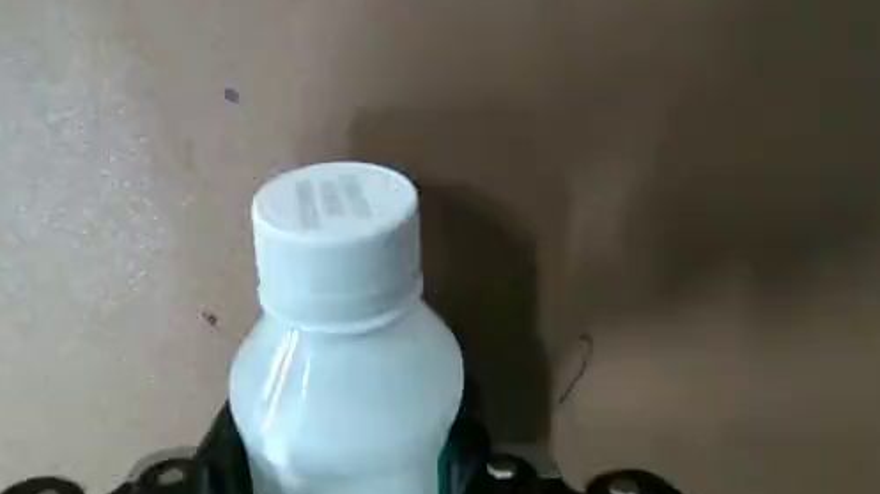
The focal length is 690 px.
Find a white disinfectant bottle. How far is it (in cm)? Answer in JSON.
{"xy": [346, 376], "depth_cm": 11.3}
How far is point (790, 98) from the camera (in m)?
0.122
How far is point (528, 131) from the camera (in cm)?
13.1
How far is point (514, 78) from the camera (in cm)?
12.7
